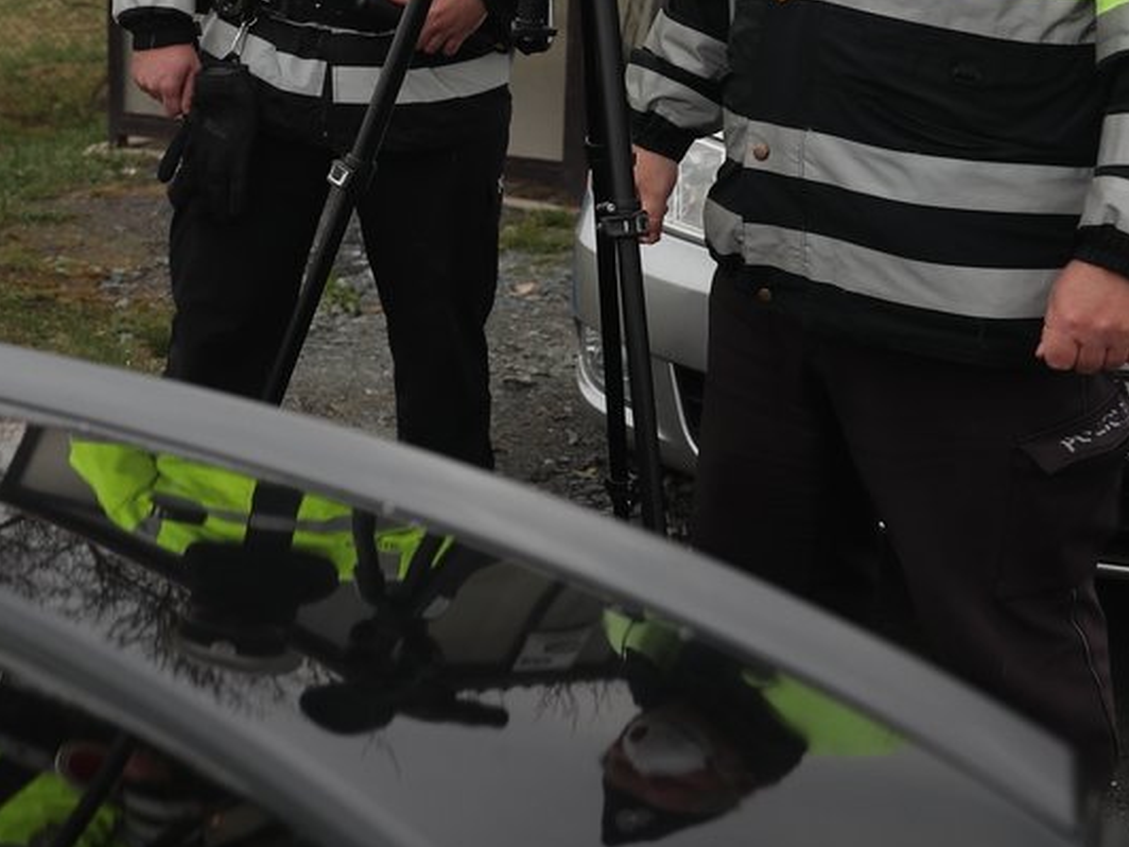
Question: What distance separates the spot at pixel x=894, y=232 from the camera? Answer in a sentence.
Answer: The depth is 2.97 metres.

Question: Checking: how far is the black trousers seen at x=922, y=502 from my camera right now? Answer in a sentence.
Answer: That's 2.99 metres.

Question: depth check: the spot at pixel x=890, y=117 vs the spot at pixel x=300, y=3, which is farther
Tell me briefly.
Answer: The spot at pixel x=300, y=3.

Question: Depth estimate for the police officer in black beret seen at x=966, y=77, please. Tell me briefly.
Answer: Roughly 2.93 metres from the viewpoint.

